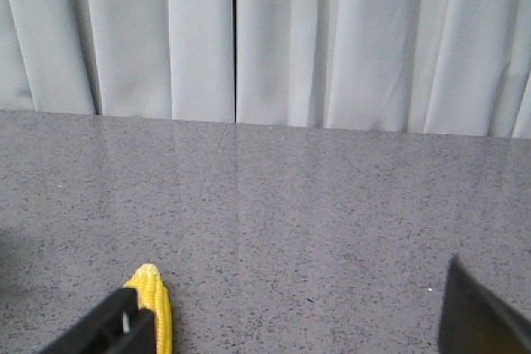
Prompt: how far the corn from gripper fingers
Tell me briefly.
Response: The gap from the gripper tips to the corn is around 329mm.

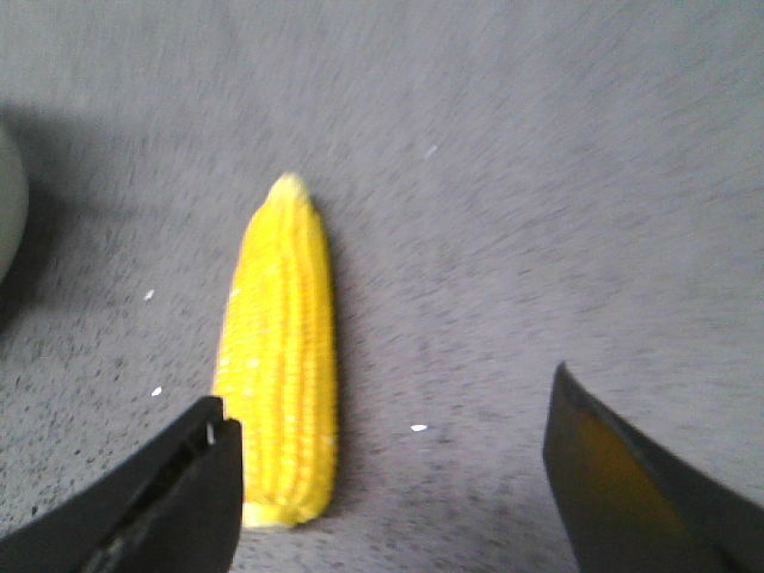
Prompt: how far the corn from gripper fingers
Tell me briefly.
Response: The gap from the gripper tips to the corn is around 130mm.

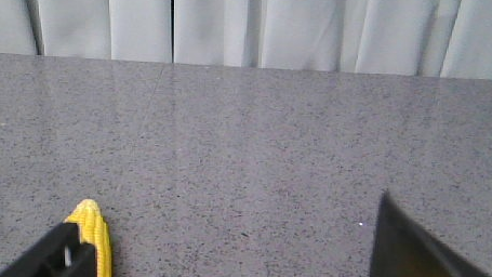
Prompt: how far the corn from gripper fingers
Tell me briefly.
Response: The gap from the gripper tips to the corn is around 316mm.

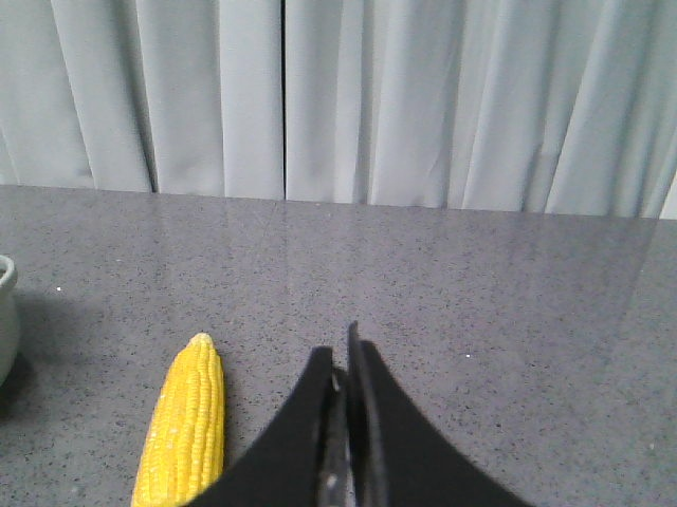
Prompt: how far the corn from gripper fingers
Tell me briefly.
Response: The gap from the gripper tips to the corn is around 247mm.

